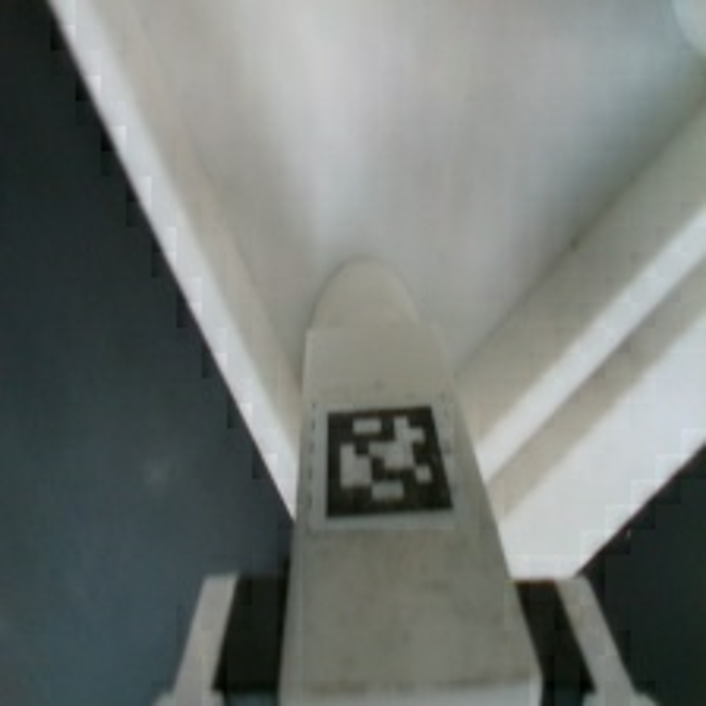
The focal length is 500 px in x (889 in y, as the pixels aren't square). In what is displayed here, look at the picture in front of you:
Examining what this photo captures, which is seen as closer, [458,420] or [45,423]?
[458,420]

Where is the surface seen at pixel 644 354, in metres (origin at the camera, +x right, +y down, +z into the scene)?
(0.073, 0.001, 0.128)

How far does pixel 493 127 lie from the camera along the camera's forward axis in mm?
135

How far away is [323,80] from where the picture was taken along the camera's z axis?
12.9 centimetres

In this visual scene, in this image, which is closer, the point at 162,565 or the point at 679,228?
the point at 679,228

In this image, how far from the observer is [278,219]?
136 mm

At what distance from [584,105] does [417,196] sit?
0.047m

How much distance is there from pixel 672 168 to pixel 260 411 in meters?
0.114

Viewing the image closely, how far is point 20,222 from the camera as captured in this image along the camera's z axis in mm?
134

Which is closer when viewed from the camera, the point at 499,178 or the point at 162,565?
the point at 499,178

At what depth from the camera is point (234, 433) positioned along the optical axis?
15.2cm

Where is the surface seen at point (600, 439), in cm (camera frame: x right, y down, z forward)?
(6.3, 1.3, 12.9)

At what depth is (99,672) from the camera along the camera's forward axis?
0.166 metres

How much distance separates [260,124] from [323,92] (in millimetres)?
17

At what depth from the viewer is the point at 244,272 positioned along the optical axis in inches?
5.30

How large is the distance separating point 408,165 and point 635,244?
59 millimetres

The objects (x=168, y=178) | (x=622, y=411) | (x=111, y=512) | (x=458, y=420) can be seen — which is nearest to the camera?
(x=458, y=420)

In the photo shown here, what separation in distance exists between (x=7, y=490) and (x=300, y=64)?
114mm

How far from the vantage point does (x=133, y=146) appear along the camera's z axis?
10.4cm

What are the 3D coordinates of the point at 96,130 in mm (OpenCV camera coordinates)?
(-69, -32, 131)

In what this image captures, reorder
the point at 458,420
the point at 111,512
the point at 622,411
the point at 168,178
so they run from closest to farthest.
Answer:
the point at 458,420 → the point at 168,178 → the point at 622,411 → the point at 111,512

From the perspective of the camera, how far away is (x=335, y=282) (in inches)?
5.40

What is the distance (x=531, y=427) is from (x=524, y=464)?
10 millimetres
